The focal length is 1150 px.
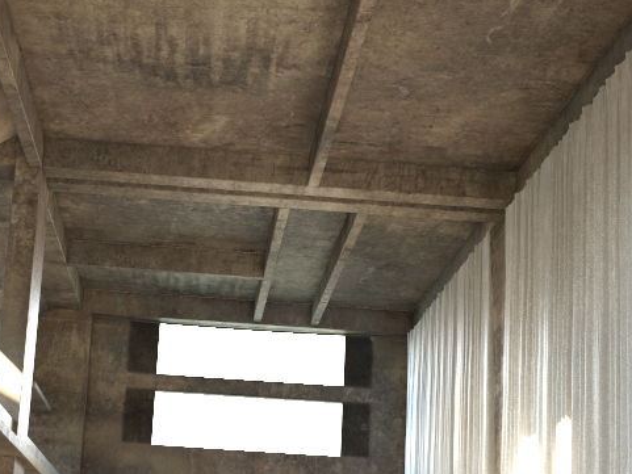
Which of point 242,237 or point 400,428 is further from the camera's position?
point 400,428

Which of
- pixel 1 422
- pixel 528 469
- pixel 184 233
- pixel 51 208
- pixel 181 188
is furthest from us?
pixel 184 233

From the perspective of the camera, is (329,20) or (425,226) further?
(425,226)

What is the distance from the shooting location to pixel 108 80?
17.9m

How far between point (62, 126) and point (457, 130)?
649cm

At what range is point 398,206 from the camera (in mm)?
20975

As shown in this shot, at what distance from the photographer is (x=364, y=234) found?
23996mm

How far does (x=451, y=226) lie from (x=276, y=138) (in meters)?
5.17

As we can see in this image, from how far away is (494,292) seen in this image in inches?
841

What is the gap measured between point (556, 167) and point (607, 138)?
6.88 feet

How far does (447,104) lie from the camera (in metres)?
18.3

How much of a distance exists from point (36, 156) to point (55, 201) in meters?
3.38

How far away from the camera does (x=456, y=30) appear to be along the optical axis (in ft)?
53.3

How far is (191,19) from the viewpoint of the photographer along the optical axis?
1614cm

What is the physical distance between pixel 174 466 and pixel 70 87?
12344 millimetres

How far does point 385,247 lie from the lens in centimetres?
2472

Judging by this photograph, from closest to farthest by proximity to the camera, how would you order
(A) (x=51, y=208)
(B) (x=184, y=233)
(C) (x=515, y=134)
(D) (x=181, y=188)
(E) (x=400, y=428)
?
(C) (x=515, y=134)
(D) (x=181, y=188)
(A) (x=51, y=208)
(B) (x=184, y=233)
(E) (x=400, y=428)

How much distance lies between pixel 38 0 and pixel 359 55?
14.1ft

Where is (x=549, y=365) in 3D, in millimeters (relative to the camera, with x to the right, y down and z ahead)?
(3383, 1872, 16908)

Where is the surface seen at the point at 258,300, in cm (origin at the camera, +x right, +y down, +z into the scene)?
(-134, 146, 2693)

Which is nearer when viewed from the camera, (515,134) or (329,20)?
(329,20)

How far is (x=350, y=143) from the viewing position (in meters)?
19.8

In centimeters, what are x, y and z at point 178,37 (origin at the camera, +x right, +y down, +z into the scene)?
(-193, -274, 1662)
